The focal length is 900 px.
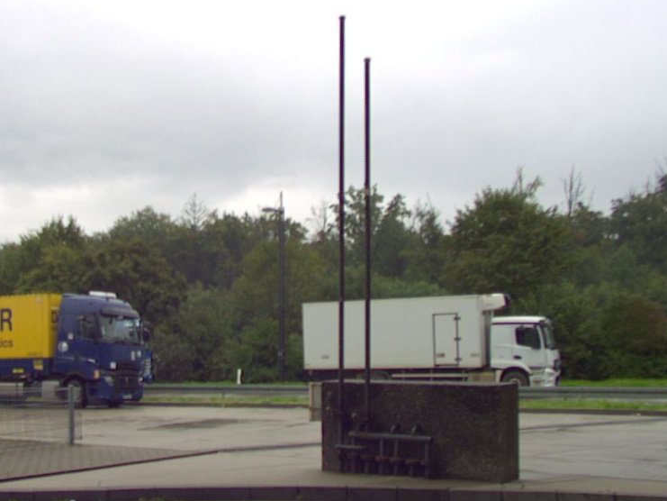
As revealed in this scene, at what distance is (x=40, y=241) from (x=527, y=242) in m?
27.2

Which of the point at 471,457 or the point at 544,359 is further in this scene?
the point at 544,359

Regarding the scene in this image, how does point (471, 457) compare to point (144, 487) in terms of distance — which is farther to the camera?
point (471, 457)

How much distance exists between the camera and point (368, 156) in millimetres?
10730

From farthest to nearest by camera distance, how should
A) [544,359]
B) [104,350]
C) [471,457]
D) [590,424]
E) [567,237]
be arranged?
[567,237], [544,359], [104,350], [590,424], [471,457]

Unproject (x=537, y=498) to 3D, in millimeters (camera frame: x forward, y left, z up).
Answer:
(9314, -1990, -2401)

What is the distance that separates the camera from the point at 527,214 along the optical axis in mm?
46147

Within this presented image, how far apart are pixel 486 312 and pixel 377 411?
27551 millimetres

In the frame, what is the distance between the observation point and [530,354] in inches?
1443

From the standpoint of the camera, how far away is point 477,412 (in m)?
10.1

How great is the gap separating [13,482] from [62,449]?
13.1 feet

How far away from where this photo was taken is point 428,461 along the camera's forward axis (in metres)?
10.1

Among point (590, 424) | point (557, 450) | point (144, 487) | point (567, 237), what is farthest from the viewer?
point (567, 237)

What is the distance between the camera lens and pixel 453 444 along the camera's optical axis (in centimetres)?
1015

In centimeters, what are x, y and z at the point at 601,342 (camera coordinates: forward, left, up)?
(4475, -1208, -427)

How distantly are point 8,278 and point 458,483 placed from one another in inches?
1868

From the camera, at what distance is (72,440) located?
13.6 meters

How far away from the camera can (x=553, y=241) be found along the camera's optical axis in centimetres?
4599

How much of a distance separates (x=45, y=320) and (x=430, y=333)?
15754mm

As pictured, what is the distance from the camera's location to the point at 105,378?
29.2 meters

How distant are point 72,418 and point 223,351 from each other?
128 feet

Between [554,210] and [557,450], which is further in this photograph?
[554,210]

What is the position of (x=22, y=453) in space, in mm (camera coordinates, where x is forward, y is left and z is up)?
(12623, 4591, -2907)
